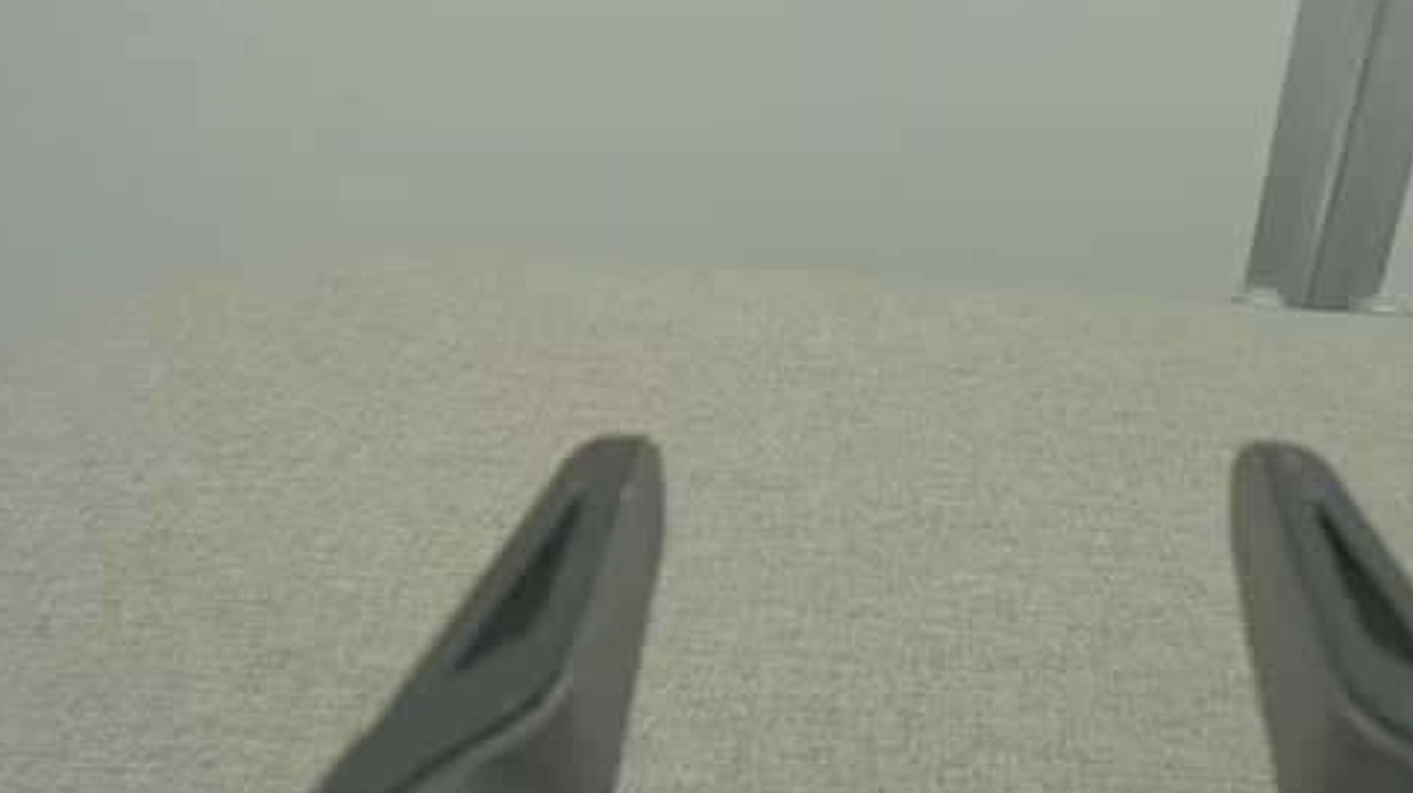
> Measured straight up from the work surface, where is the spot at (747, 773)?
0 millimetres
